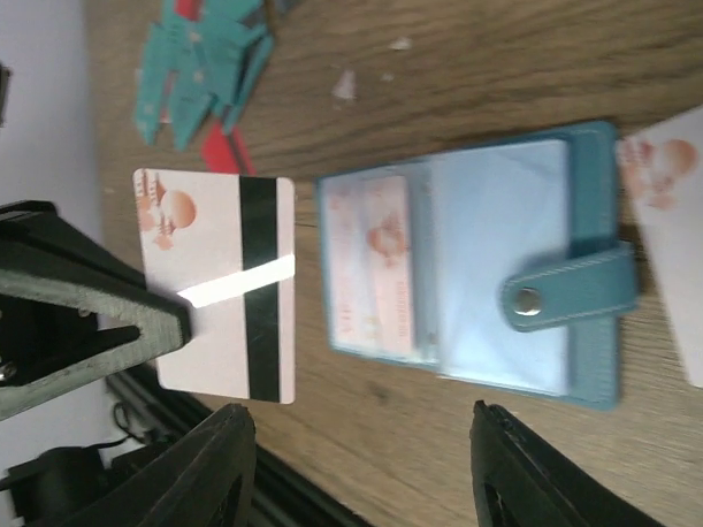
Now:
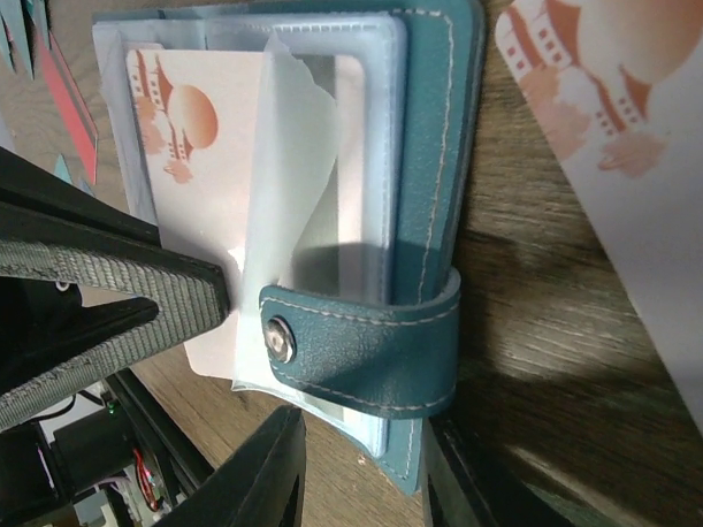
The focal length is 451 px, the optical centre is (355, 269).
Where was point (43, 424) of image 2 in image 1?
[100, 451]
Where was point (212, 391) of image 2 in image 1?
[338, 398]
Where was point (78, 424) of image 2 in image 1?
[138, 452]
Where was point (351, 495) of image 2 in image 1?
hidden
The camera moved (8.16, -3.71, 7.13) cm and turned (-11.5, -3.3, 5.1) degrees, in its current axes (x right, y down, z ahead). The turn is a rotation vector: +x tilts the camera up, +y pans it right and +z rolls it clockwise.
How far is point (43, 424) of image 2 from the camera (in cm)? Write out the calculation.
Match in image 1: (100, 451)
Lens distortion: small
With the camera's turn undone = (100, 451) rotated by (11.5, 3.3, -5.1) degrees = (159, 367)
Shift in x = 159 - 43 = 116 px
Pixels from centre = 159 - 355 = -196 px
Depth = (focal length * move right - pixels from centre * move ahead) / shift = (451 * 8.16 - (-196) * 7.13) / 116 = (3680.16 - (-1397.48)) / 116 = 5077.64 / 116 = 43.8 cm
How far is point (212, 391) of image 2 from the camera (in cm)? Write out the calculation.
Match in image 1: (338, 398)
Lens distortion: small
With the camera's turn undone = (338, 398) rotated by (11.5, 3.3, -5.1) degrees = (371, 304)
Shift in x = 371 - 212 = 159 px
Pixels from centre = 371 - 355 = 16 px
Depth = (focal length * move right - pixels from centre * move ahead) / shift = (451 * 8.16 - 16 * 7.13) / 159 = (3680.16 - 114.08) / 159 = 3566.08 / 159 = 22.4 cm
